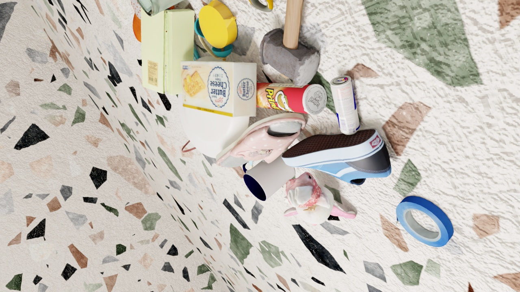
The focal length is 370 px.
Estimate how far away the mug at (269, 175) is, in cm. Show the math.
Opposite edges: (249, 190), (284, 162)
Physical size across the line of sight ≈ 10.7 cm
Size in the image = √((284 - 249)² + (190 - 162)²) = 45 px
Depth = focal length × physical size / size in the image = 370 × 10.7 / 45 = 88.0 cm
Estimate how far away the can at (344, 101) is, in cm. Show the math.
Opposite edges: (339, 76), (351, 134)
Physical size across the line of sight ≈ 9.5 cm
Size in the image = √((351 - 339)² + (134 - 76)²) = 59 px
Depth = focal length × physical size / size in the image = 370 × 9.5 / 59 = 59.6 cm
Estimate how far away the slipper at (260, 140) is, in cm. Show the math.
Opposite edges: (231, 167), (294, 113)
Physical size across the line of sight ≈ 17.4 cm
Size in the image = √((294 - 231)² + (167 - 113)²) = 83 px
Depth = focal length × physical size / size in the image = 370 × 17.4 / 83 = 77.6 cm
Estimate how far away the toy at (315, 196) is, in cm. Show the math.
Opposite edges: (301, 174), (353, 218)
Physical size across the line of sight ≈ 13.8 cm
Size in the image = √((353 - 301)² + (218 - 174)²) = 68 px
Depth = focal length × physical size / size in the image = 370 × 13.8 / 68 = 75.1 cm
